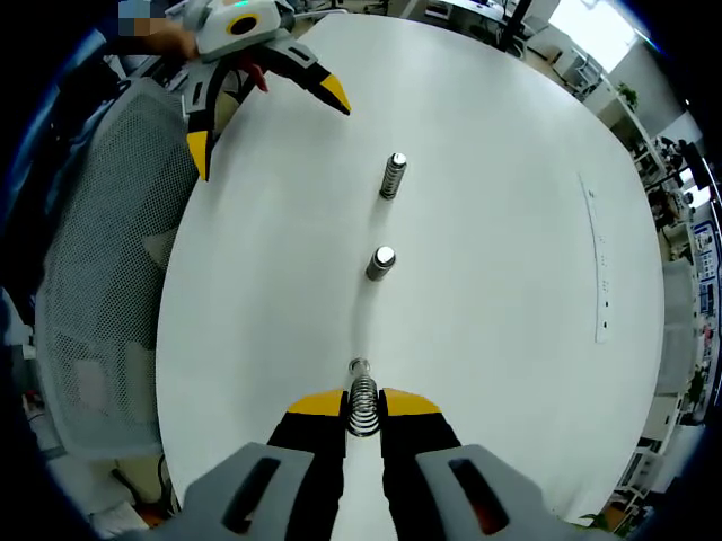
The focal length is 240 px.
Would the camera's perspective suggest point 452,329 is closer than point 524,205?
Yes

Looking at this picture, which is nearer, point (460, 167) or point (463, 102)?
point (460, 167)

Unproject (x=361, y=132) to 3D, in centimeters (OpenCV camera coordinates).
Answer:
(-0.5, -16.9, 23.6)

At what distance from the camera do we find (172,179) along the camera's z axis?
0.207 m

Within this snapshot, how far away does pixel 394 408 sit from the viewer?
8.6cm

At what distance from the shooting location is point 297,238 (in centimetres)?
21.0

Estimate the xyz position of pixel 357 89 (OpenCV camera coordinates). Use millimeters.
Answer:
(-12, -261, 251)

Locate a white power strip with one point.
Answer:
[598,265]

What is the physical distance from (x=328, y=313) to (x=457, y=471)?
168 millimetres

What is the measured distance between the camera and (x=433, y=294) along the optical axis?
21.2 centimetres

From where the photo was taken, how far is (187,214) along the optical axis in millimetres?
205

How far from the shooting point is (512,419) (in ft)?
0.641

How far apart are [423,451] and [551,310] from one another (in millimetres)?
260

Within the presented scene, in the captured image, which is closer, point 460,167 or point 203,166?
point 203,166

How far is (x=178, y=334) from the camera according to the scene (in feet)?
0.607

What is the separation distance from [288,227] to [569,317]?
1.145 ft

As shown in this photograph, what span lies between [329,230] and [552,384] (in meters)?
0.317

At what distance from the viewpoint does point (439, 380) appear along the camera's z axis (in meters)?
0.199

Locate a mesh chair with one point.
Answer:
(103, 225)
